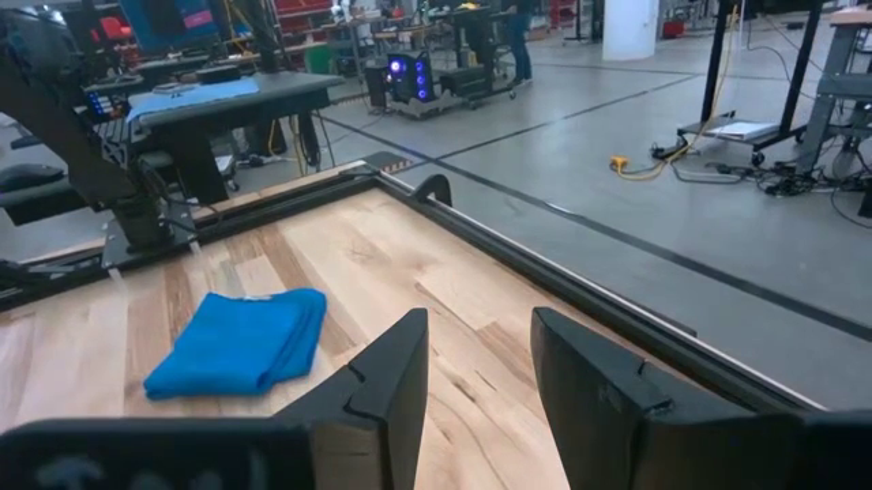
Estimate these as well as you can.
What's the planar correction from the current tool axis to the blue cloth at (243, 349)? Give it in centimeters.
19.9 cm to the left, 18.7 cm down
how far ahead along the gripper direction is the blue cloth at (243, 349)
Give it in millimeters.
270 mm
